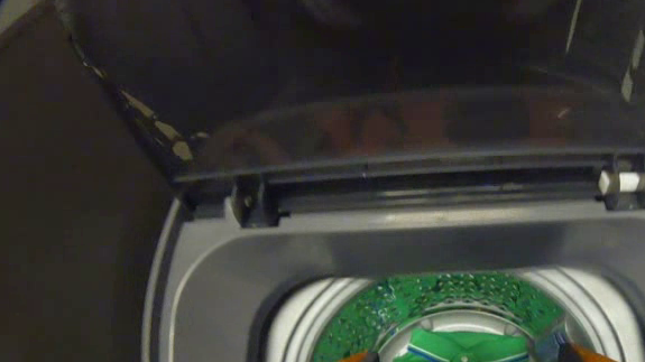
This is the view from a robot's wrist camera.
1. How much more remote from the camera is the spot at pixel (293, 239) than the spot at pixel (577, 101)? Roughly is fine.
9 centimetres more distance.
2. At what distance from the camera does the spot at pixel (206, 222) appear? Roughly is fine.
27 centimetres, roughly.
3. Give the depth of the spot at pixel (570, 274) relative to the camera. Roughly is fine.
I'd say 21 centimetres.
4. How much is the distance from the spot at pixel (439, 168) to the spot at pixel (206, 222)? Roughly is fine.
Estimated: 18 centimetres.
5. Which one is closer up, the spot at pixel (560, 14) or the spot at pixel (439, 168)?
The spot at pixel (560, 14), I think.
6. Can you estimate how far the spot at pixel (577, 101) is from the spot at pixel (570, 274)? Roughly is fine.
approx 15 centimetres
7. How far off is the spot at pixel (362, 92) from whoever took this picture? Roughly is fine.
Maybe 19 centimetres.
